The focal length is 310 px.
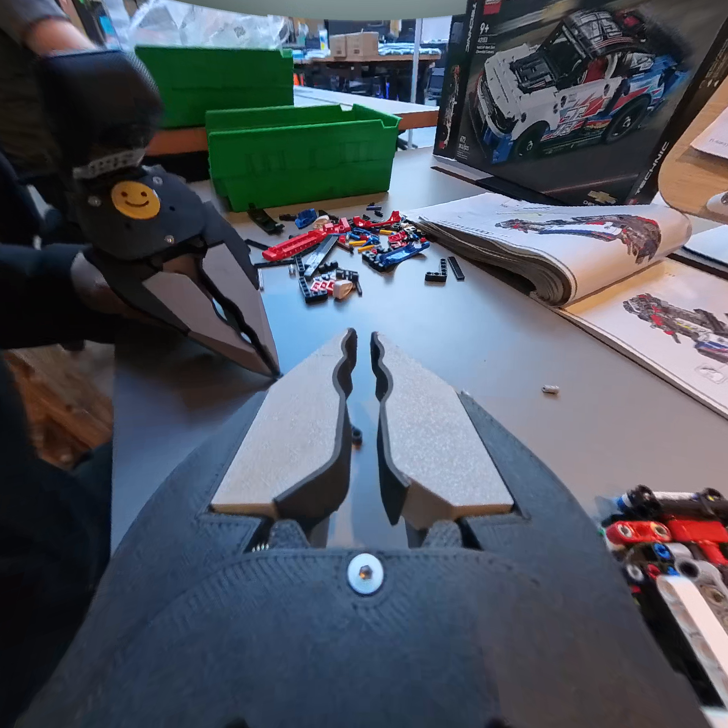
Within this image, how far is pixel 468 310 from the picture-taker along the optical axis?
0.30m

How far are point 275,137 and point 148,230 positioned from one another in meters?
0.32

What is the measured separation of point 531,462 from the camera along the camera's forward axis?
7.4 centimetres

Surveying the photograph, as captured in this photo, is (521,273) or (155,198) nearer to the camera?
(155,198)

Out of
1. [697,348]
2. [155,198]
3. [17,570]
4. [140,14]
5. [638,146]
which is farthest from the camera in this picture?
[140,14]

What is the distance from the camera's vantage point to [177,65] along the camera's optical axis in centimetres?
49.6

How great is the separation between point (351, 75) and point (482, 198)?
329.8cm

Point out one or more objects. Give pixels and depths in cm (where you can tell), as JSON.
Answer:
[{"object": "part-built model", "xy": [669, 551], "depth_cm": 12.9}, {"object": "small black pin", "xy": [356, 435]}, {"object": "open instruction booklet", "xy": [551, 244], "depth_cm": 29.5}]

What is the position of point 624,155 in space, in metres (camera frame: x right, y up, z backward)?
(0.346, 0.277, -0.406)

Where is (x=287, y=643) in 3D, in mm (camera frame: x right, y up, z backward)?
(-11, -39, -43)

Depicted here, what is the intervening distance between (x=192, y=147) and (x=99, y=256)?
52.4cm

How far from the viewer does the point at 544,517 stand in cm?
6.2

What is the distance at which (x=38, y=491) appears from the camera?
6.17 inches

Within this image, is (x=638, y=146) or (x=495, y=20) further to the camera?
(x=495, y=20)

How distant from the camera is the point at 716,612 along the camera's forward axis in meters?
0.11

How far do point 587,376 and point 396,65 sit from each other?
140.23 inches

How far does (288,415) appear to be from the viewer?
0.09 meters

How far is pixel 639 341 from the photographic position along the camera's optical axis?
0.26 metres
